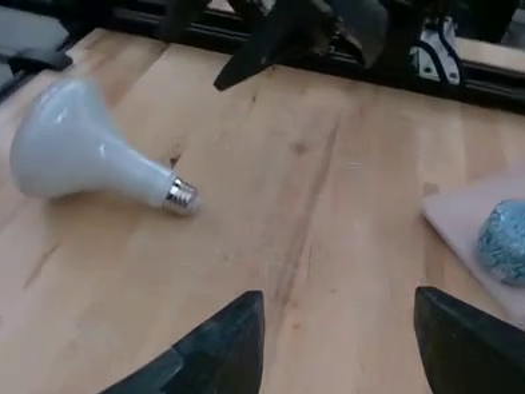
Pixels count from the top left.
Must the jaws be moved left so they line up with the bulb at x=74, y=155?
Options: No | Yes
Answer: Yes
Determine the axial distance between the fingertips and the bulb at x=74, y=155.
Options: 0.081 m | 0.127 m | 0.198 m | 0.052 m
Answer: 0.198 m
